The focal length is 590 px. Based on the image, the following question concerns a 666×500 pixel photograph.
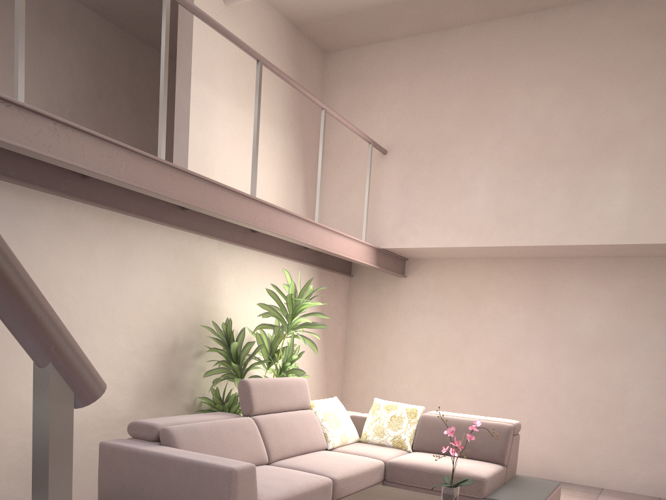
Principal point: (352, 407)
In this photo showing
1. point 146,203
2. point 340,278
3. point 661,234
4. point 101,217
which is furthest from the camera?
point 340,278

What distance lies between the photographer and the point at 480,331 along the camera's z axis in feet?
20.7

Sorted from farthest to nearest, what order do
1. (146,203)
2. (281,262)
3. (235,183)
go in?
(281,262) > (235,183) > (146,203)

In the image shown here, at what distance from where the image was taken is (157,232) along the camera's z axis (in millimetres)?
4401

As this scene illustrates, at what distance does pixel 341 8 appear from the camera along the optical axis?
5.37 meters

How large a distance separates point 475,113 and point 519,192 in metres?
0.89

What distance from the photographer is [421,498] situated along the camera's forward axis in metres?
3.54

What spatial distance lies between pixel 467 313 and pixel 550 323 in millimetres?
877

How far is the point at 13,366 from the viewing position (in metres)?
3.55

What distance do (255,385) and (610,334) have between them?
141 inches

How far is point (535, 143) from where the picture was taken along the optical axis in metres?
5.27

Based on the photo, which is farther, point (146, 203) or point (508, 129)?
point (508, 129)

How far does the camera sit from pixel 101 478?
133 inches

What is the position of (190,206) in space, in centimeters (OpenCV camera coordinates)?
(-102, -127, 371)

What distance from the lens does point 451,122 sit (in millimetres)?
5622

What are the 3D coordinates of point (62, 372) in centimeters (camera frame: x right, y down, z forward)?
(-32, -4, 66)

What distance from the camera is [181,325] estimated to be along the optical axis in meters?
4.72

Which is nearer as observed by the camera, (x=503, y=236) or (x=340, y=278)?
(x=503, y=236)

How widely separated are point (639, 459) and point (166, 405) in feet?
14.3

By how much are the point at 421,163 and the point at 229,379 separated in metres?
2.89

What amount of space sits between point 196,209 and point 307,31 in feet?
10.5

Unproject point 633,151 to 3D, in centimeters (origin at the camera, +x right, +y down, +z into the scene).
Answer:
(234, -213, 491)

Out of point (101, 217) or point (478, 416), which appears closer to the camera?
point (101, 217)
